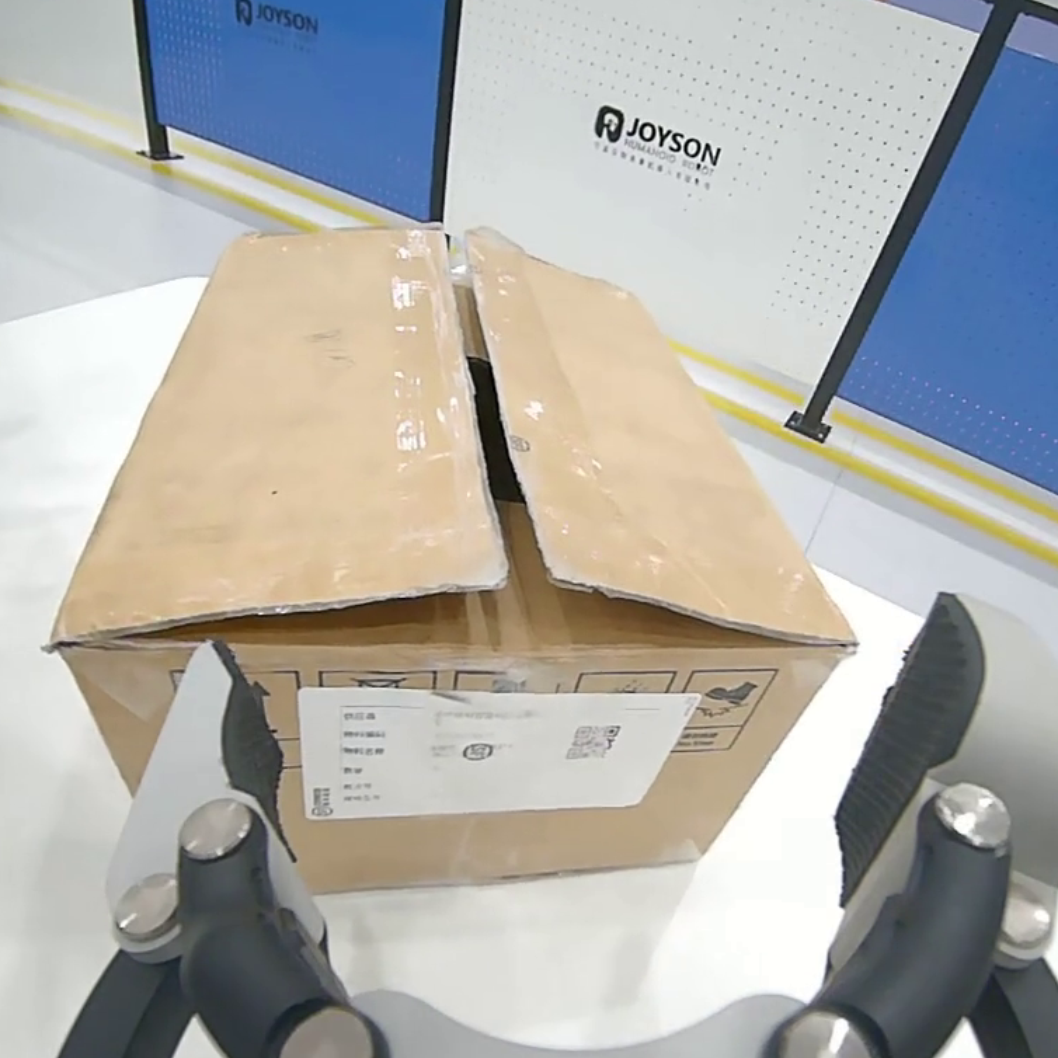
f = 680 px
If the image were mistakenly rotated a full 360 degrees, which side of centre would the box at pixel (340, 496) land on, left or right? -> Left
For someone facing the lens head-on, which arm, right or left, would have to reach across their body to touch the box at pixel (340, 496)? -> Left
